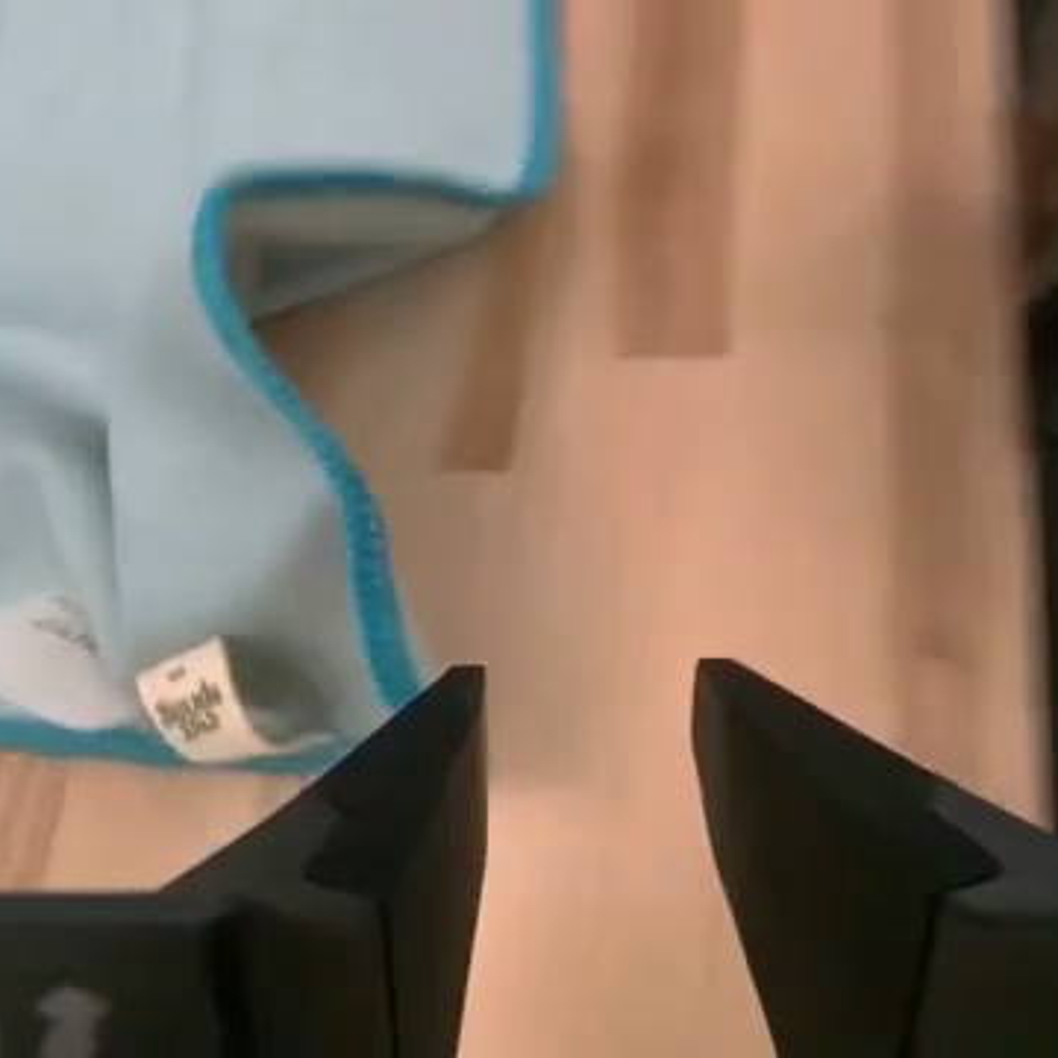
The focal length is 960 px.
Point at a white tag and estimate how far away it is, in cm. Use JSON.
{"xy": [22, 648], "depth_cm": 21.1}
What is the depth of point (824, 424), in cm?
18.5
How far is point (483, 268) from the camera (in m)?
0.217
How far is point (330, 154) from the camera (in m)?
0.240
